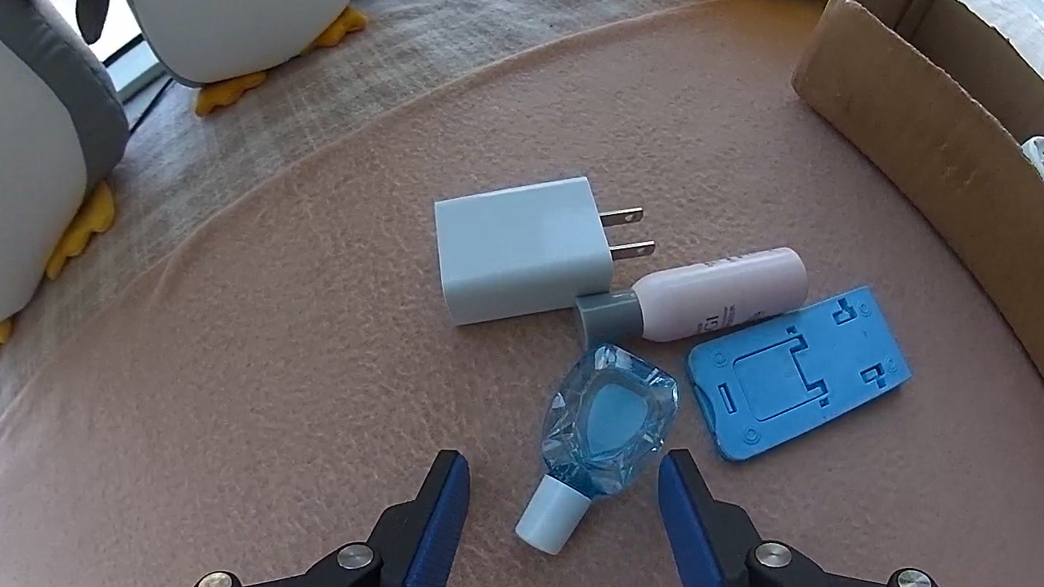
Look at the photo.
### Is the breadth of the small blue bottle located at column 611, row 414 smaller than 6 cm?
Yes.

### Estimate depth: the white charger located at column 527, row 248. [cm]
12.9 cm.

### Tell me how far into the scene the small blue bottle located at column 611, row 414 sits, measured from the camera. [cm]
12.0 cm.

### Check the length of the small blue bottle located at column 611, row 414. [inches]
2.1 in.

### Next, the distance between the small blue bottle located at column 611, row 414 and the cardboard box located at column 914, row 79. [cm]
16.9 cm.

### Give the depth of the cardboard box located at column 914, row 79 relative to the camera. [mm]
133 mm.

